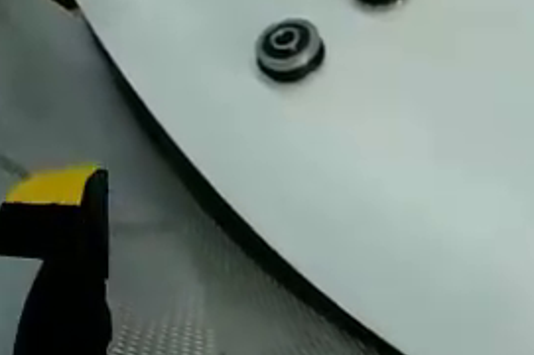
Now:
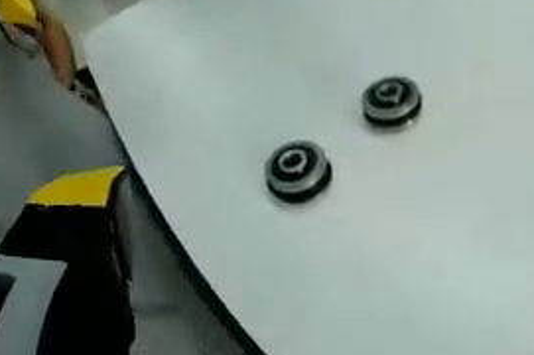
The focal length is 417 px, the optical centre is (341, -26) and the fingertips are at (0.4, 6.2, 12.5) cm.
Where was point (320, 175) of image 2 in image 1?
[313, 53]
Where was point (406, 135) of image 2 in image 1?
[396, 14]
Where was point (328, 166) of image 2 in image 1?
[320, 44]
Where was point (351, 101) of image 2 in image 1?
out of view
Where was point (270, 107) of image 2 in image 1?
out of view
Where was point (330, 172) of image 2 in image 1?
[322, 50]
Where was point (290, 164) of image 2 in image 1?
[282, 42]
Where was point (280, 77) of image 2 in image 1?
out of view
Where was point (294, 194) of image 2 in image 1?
[286, 72]
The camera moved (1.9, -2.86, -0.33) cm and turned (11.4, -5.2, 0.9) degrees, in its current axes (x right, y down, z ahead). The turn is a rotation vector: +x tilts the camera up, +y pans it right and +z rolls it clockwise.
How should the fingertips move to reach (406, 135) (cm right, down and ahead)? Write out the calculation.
Match in image 1: (396, 14)
Lens distortion: too large to triangulate
Depth by eye ≈ 27.0 cm
Right of the camera ≈ 4.5 cm
Down from the camera ≈ 11.0 cm
Offset = (right, down, depth) - fingertips = (4.5, 11.0, 27.0) - (0.4, 6.2, 12.5) = (4.1, 4.8, 14.5) cm
Between the fingers? no
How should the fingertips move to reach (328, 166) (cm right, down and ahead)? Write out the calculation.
Match in image 1: (320, 44)
Lens distortion: noticeable, but triangulation still works here
Corrected for the turn = (320, 44) rotated by (-11.4, 5.2, -0.9) degrees = (360, 134)
Shift in x = 360 - 328 = 32 px
Pixels from centre = 360 - 341 = 19 px
Depth = (focal length · move right - pixels from centre · move ahead) / shift = (417 · 1.9 - 19 · (-0.33)) / 32 = (792.3 - (-6.27)) / 32 = 798.57 / 32 = 25.0 cm
Right of the camera ≈ -0.9 cm
Down from the camera ≈ 12.3 cm
Offset = (right, down, depth) - fingertips = (-0.9, 12.3, 25.0) - (0.4, 6.2, 12.5) = (-1.3, 6.1, 12.5) cm
Between the fingers? no
